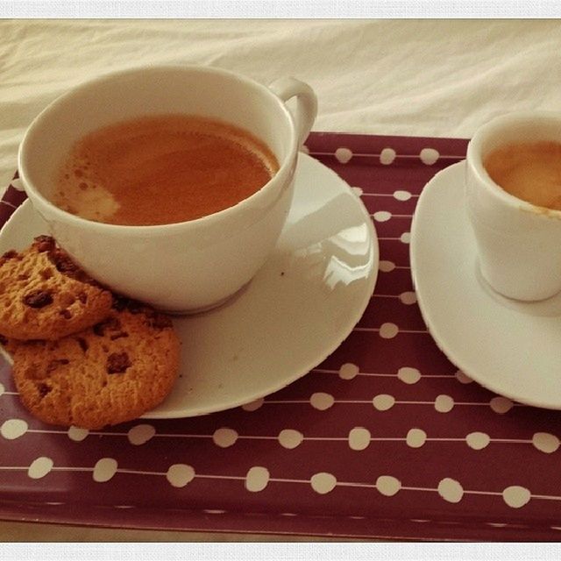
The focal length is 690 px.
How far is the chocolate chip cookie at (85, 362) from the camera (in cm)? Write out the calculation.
Edge pixels: (19, 397), (180, 347)
Real size ~ 5.6 cm
Size in pixels = sqrt((180 - 19)**2 + (397 - 347)**2) = 169 px
Depth = focal length * real size / size in pixels = 690 * 5.6 / 169 = 22.9 cm
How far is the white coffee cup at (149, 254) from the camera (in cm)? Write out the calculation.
Edge pixels: (18, 172), (296, 172)
Real size ~ 9.9 cm
Size in pixels = 296 - 18 = 278 px
Depth = focal length * real size / size in pixels = 690 * 9.9 / 278 = 24.6 cm
